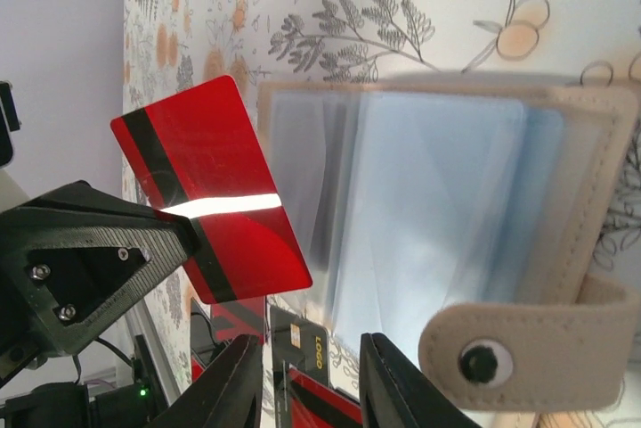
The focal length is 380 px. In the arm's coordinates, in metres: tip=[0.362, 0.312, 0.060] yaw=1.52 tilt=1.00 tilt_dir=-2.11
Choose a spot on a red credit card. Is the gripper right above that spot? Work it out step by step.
Red credit card: at (187, 138)
Spot straight below the gripper: (428, 321)
Error right in the image ~ -0.060 m
Error up in the image ~ 0.061 m
Image right, in the arm's axes = (cos(yaw), sin(yaw)) = (cos(1.52), sin(1.52)) = (0.051, 0.999)
Image up, in the arm's axes = (-sin(yaw), cos(yaw)) = (-0.999, 0.051)
Move = error right * image right + error up * image up = -0.060 * (0.051, 0.999) + 0.061 * (-0.999, 0.051) = (-0.064, -0.057) m
Goal = tip + move = (0.362, 0.312) + (-0.064, -0.057) = (0.298, 0.255) m
Length of the move = sqrt((-0.064)**2 + (-0.057)**2) = 0.086 m
Lined up (within 0.02 m)? 0.086 >= 0.02, so no
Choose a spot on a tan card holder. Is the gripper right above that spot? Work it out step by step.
Tan card holder: at (559, 334)
Spot straight below the gripper: (428, 321)
Error right in the image ~ 0.044 m
Error up in the image ~ 0.012 m, ignoring height (the point only appears below the landing spot because of the viewpoint)
Image right, in the arm's axes = (cos(yaw), sin(yaw)) = (cos(1.52), sin(1.52)) = (0.051, 0.999)
Image up, in the arm's axes = (-sin(yaw), cos(yaw)) = (-0.999, 0.051)
Move = error right * image right + error up * image up = 0.044 * (0.051, 0.999) + 0.012 * (-0.999, 0.051) = (-0.010, 0.045) m
Goal = tip + move = (0.362, 0.312) + (-0.010, 0.045) = (0.352, 0.357) m
Length of the move = sqrt((-0.010)**2 + 0.045**2) = 0.046 m
Lined up (within 0.02 m)? 0.046 >= 0.02, so no
